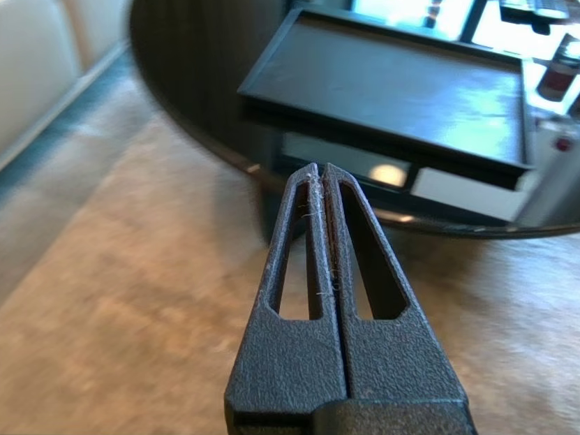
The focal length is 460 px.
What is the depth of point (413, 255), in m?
0.979
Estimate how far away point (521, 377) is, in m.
0.817
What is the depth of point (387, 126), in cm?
56.2
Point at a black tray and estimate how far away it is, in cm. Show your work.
Position in the image: (357, 83)
Edges: (261, 56), (532, 127)
Apparent size = sqrt((532 - 261)^2 + (127 - 56)^2) = 280 px
Physical size ≈ 36.6 cm
Distance from the camera = focal length * physical size / apparent size = 460 * 36.6 / 280 = 60.1 cm
